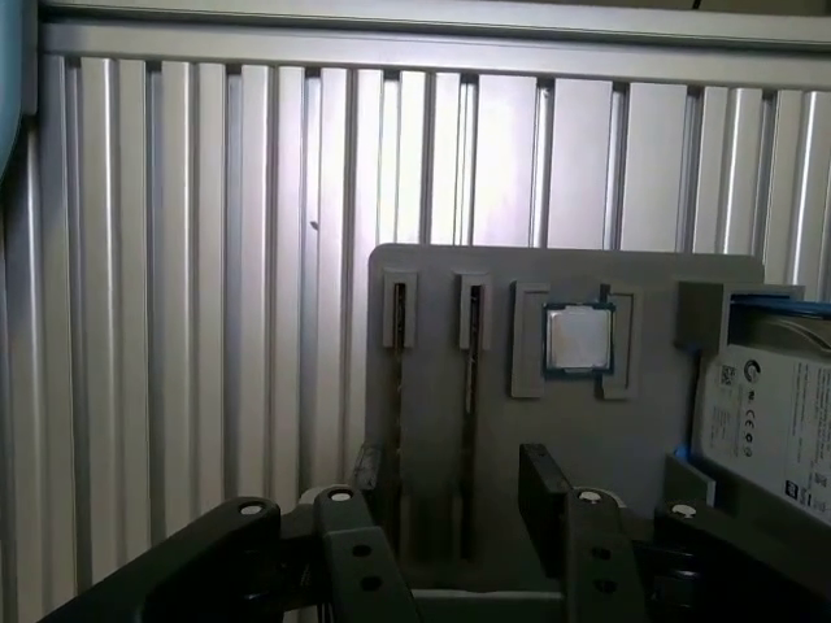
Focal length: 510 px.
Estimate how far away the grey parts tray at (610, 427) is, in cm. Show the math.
Physical size ≈ 16.9 cm
Opposite edges: (366, 415), (686, 424)
Size in pixels = √((686 − 366)² + (424 − 415)²) = 320 px
Depth = focal length × physical size ÷ size in pixels = 510 × 16.9 ÷ 320 = 26.9 cm
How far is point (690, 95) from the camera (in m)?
0.264
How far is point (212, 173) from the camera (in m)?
0.259
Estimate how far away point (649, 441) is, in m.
0.271
